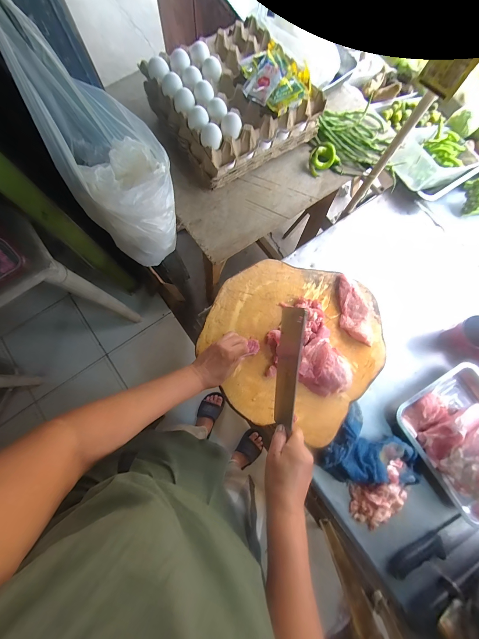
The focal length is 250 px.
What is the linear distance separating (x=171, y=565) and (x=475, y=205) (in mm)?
1062

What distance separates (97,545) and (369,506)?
633 mm

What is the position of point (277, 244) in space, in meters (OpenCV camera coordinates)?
(0.232, -0.454, 1.524)

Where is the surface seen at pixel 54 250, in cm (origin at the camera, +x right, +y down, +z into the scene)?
(-80.4, -29.8, 108.7)

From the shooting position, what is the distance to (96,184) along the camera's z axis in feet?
1.41

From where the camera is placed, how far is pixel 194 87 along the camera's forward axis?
50.6 cm

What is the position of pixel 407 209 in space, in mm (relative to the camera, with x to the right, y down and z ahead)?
(523, -344, 780)

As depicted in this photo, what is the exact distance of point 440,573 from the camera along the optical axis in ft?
1.84

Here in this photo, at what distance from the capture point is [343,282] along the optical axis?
1.946 feet

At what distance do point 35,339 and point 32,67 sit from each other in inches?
52.28

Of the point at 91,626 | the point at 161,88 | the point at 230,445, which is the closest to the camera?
the point at 91,626

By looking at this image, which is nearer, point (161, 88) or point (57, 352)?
point (161, 88)

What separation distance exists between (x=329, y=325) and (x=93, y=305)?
1.17 m

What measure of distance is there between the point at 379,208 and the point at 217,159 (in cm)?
55.3

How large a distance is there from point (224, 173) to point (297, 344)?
39.6 cm

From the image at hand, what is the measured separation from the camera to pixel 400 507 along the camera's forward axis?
58.3 cm

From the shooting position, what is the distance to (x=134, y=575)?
0.17 m

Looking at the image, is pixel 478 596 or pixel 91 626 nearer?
pixel 91 626

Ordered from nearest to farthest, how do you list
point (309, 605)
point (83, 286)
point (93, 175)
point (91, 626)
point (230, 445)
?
point (91, 626) < point (309, 605) < point (93, 175) < point (83, 286) < point (230, 445)

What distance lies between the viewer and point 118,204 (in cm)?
42.8

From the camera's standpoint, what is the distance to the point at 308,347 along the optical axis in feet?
1.77

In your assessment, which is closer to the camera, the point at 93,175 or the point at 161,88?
the point at 93,175

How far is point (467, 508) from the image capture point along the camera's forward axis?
59.0cm
